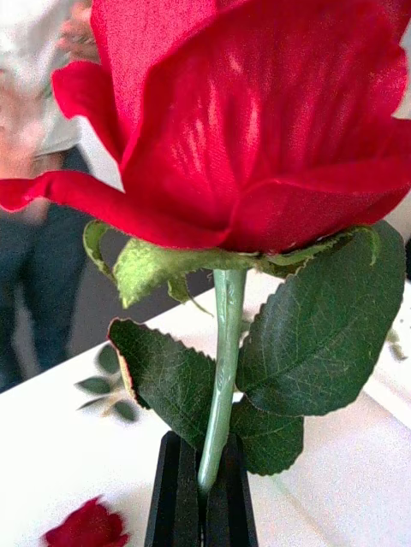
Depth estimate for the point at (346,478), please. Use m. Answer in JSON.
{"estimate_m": 0.506}

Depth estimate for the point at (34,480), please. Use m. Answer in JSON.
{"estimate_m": 0.427}

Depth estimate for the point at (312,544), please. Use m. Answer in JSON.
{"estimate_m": 0.432}

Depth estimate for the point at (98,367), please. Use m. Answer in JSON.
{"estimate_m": 0.567}

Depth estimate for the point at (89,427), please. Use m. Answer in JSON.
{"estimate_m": 0.491}

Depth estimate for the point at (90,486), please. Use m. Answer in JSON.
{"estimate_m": 0.434}

